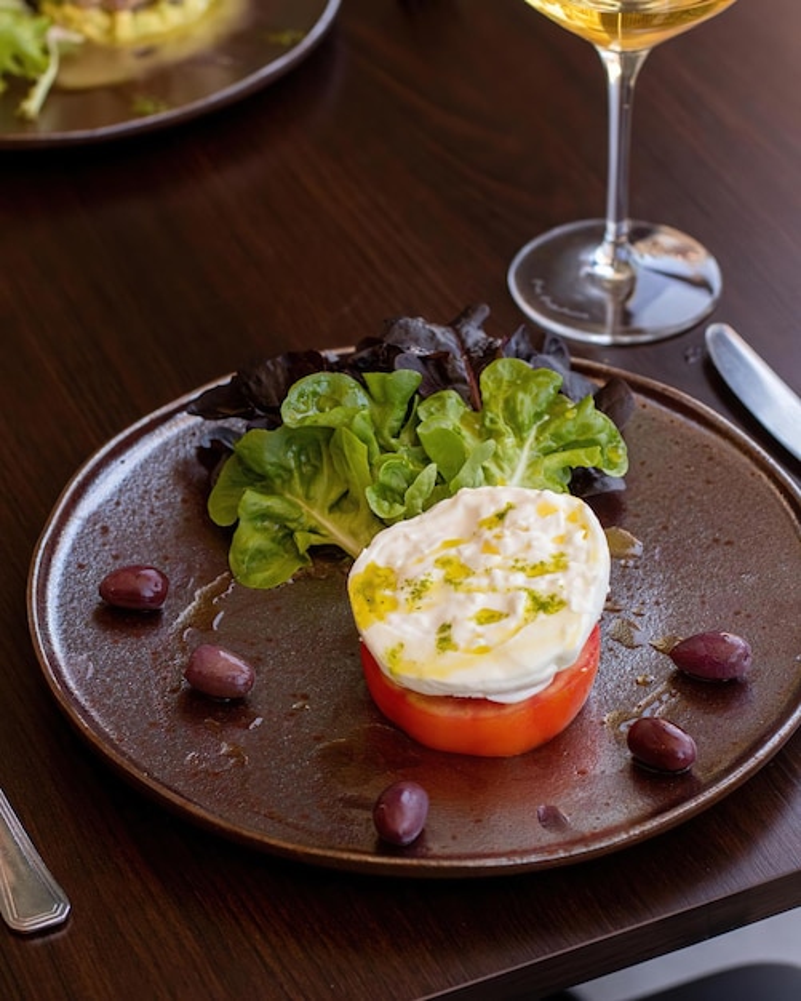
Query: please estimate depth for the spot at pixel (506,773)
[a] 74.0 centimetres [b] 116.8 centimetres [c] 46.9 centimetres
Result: a
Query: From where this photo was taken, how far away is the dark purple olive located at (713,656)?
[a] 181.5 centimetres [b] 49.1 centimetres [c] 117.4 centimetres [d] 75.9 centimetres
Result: d
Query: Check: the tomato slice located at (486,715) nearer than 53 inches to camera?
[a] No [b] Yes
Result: b
